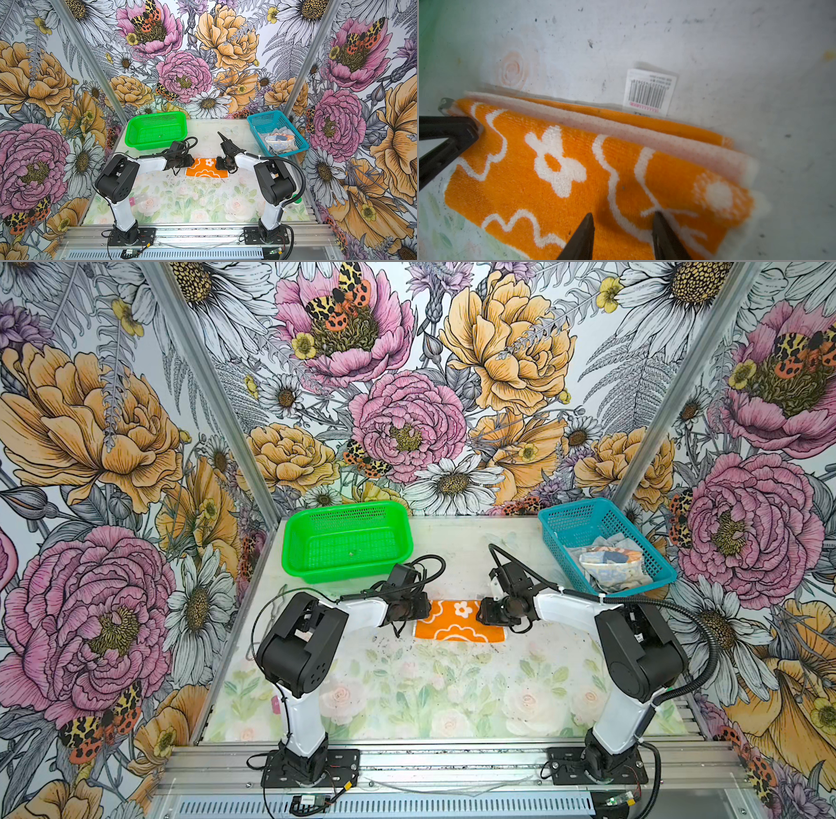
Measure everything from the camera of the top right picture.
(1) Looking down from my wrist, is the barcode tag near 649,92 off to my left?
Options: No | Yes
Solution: No
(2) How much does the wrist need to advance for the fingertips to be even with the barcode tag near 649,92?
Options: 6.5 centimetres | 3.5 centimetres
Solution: 3.5 centimetres
